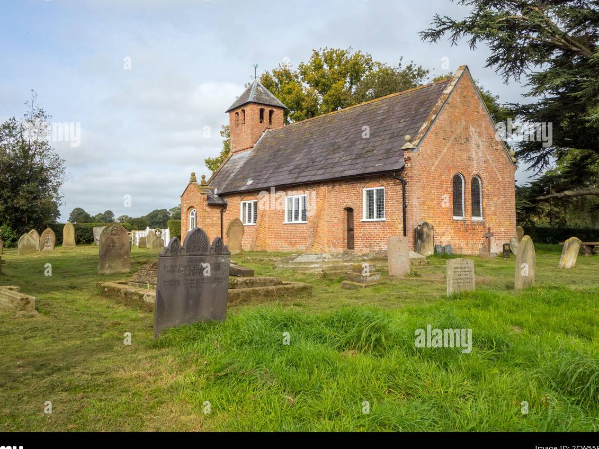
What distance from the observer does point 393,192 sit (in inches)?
733

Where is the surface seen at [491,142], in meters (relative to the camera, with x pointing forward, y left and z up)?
(21.78, -9.69, 4.17)

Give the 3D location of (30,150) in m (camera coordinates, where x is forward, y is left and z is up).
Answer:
(34.26, 22.06, 6.12)

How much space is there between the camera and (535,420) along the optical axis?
329 cm

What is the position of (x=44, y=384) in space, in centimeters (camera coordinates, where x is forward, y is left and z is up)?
(409, 250, -157)

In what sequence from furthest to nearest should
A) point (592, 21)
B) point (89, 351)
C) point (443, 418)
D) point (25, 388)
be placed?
point (592, 21) → point (89, 351) → point (25, 388) → point (443, 418)

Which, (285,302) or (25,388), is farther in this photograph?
(285,302)

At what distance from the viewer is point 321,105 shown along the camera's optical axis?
41247 millimetres

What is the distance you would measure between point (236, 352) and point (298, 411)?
53.2 inches

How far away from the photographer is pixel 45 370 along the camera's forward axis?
4.50 m

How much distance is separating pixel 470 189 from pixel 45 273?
716 inches

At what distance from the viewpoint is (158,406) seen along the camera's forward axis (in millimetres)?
3611

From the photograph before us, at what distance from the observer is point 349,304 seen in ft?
26.3

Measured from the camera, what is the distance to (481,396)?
3.62 metres

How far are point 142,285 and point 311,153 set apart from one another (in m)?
16.6

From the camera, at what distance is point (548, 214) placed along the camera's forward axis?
2626cm

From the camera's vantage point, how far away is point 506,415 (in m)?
3.32

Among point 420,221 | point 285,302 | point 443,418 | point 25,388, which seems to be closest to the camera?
point 443,418

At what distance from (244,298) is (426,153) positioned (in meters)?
12.9

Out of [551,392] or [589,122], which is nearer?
[551,392]

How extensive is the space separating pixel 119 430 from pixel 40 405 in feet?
3.16

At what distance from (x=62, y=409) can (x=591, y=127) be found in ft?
87.9
